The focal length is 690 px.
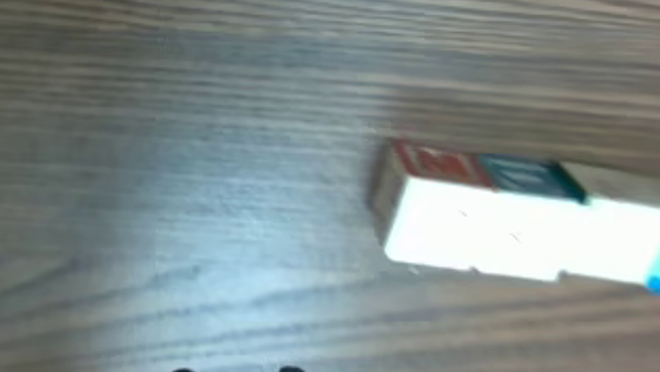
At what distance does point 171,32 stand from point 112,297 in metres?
0.111

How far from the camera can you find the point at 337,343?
290mm

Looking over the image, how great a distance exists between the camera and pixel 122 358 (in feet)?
0.914

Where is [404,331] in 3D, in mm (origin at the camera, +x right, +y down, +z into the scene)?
(29, 60, 292)

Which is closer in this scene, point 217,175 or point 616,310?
point 217,175

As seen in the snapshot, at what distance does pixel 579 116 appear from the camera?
255 millimetres

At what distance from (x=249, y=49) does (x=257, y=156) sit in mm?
40

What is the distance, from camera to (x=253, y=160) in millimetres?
244

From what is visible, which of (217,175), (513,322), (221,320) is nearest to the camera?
(217,175)

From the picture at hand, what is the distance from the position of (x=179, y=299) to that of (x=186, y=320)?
11 millimetres

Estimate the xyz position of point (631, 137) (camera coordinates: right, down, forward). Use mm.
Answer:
(106, -18, 262)

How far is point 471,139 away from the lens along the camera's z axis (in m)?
0.254

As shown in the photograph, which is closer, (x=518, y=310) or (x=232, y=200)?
(x=232, y=200)

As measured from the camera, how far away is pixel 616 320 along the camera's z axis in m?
0.304

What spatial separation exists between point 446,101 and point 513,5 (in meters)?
0.038

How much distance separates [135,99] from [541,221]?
5.58 inches

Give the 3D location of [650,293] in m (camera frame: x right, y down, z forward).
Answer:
(0.128, 0.043, 0.300)

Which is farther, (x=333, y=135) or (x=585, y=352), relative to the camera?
(x=585, y=352)

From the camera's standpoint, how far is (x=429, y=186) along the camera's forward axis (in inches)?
8.89

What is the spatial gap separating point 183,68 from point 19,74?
0.055 meters

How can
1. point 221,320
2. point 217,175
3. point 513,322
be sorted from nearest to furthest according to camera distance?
point 217,175 < point 221,320 < point 513,322

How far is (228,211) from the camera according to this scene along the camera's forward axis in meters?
0.252

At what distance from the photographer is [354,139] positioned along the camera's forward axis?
0.246 meters
